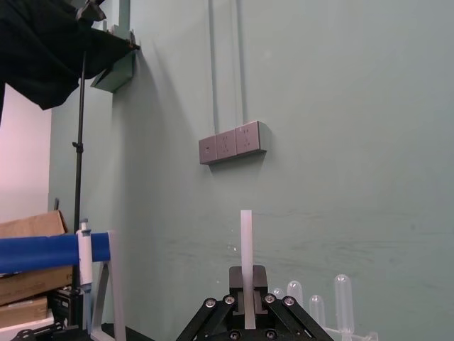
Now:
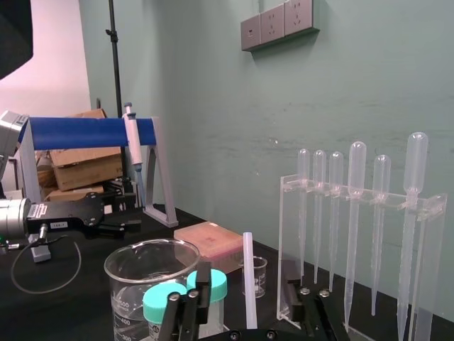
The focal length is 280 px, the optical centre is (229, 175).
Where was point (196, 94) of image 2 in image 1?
[157, 200]
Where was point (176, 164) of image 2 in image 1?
[134, 270]
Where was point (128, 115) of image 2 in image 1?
[83, 232]
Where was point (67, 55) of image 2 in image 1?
[30, 157]
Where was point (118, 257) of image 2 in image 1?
out of view
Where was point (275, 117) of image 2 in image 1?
[232, 225]
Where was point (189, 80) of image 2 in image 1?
[150, 187]
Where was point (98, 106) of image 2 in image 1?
[55, 207]
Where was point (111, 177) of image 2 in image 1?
[59, 286]
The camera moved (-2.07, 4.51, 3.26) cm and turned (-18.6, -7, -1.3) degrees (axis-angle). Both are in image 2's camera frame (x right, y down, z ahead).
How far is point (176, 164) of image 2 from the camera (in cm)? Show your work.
Match in image 1: (134, 270)
Lens distortion: small
Without the rotation = (134, 270) rotated by (18.6, 7, 1.3) degrees = (174, 173)
Shift in y = 173 - 164 = 9 px, too small to triangulate
Depth ≈ 136.6 cm
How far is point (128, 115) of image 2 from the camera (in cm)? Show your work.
Match in image 1: (83, 232)
Lens distortion: small
Without the rotation = (83, 232) rotated by (18.6, 7, 1.3) degrees = (125, 137)
Shift in y = 137 - 115 = 22 px
Pixels from centre = 137 - 175 = -38 px
Depth = (focal length × move down - pixels from centre × move ahead) / shift = (280 × 4.51 - (-38) × 3.26) / 22 = (1262.8 - (-123.88)) / 22 = 1386.68 / 22 = 63.0 cm
